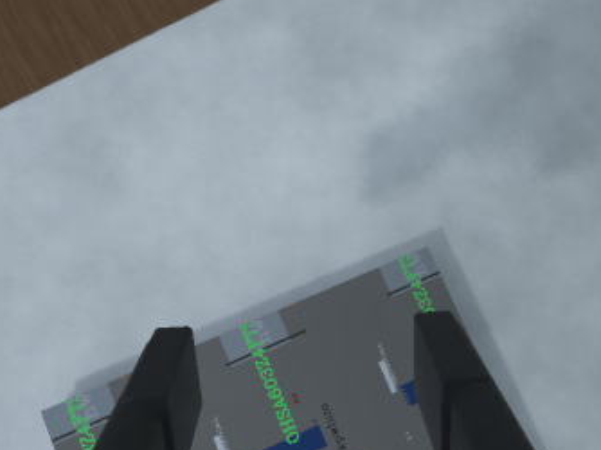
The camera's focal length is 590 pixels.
Looking at pixel (391, 447) and pixel (27, 227), the one closer to the robot's fingers is pixel (391, 447).
